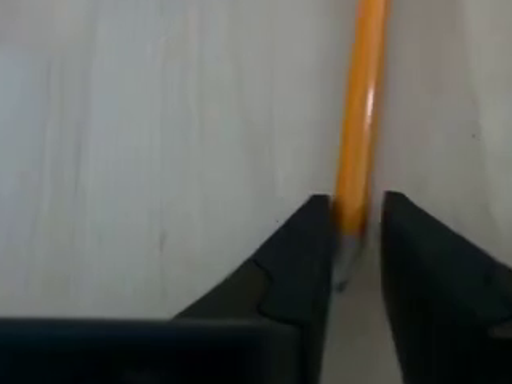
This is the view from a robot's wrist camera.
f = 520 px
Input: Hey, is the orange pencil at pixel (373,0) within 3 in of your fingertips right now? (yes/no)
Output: yes
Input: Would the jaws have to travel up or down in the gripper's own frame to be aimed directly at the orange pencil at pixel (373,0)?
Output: up
